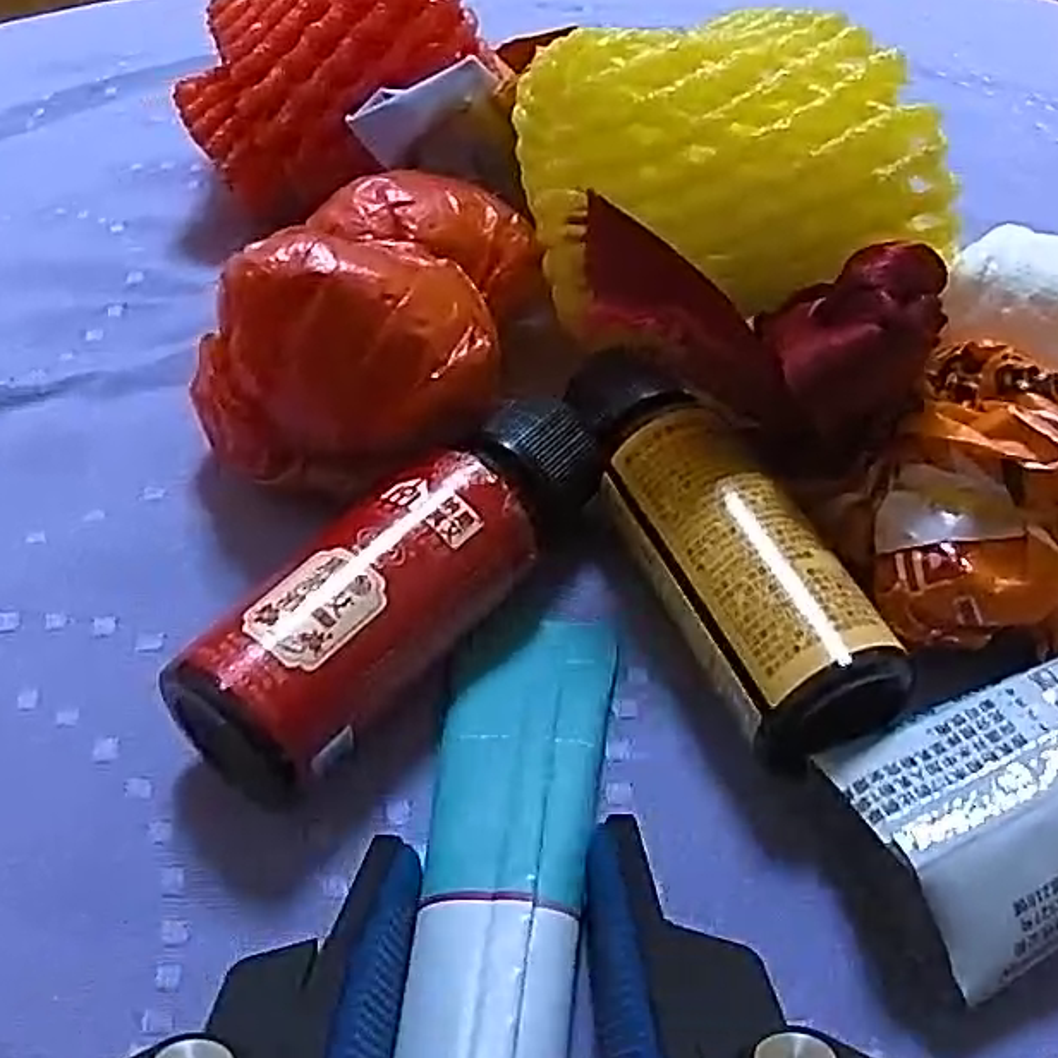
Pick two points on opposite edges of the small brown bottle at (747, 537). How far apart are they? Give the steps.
Actual size: about 2.3 cm
Edge pixels: (656, 595), (797, 506)
Apparent size = sqrt((797 - 656)^2 + (595 - 506)^2) = 167 px
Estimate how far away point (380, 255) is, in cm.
14.6
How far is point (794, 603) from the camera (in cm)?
12.7
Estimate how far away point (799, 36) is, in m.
0.15
